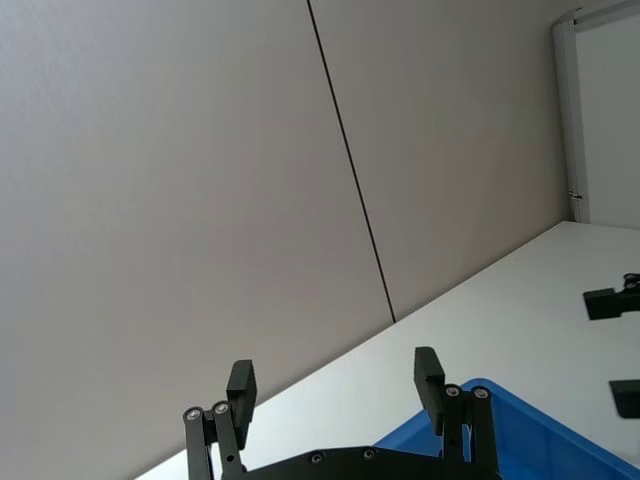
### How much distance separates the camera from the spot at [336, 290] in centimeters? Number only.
55.1

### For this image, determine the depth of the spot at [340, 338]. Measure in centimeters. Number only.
56.5

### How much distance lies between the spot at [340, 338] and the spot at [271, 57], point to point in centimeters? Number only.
38.3

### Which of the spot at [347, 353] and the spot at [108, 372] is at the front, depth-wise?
spot at [108, 372]

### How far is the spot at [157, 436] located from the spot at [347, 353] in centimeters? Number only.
25.9

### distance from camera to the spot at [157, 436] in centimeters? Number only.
45.7

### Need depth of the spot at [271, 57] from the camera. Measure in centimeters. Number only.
46.5

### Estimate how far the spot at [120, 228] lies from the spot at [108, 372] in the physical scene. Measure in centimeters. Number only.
15.7

